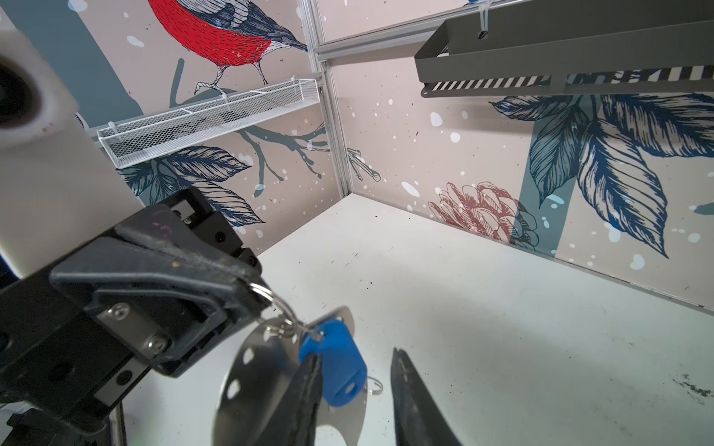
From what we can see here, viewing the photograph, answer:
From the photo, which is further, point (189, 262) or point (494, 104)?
point (494, 104)

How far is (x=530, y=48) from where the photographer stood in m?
0.294

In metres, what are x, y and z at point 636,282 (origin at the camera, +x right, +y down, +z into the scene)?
(0.512, 0.108, 0.457)

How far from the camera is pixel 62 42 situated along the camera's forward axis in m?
0.422

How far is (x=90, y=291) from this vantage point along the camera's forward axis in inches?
3.84

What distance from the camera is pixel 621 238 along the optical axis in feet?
1.479

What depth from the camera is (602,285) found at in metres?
0.447

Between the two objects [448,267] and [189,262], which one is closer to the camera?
[189,262]

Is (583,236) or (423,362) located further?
(583,236)

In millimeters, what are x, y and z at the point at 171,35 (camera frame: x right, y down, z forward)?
(-379, -352, 515)

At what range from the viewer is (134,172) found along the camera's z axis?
53.1cm

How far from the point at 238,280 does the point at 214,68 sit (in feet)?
2.194

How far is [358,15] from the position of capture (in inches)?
23.79

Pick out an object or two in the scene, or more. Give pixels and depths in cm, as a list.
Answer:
- back wall [425, 154]: 66.0 cm

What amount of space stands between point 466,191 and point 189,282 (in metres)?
0.639

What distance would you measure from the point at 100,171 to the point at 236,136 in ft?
1.952

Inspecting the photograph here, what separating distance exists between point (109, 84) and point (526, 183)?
838 millimetres

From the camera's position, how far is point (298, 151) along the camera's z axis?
2.572ft
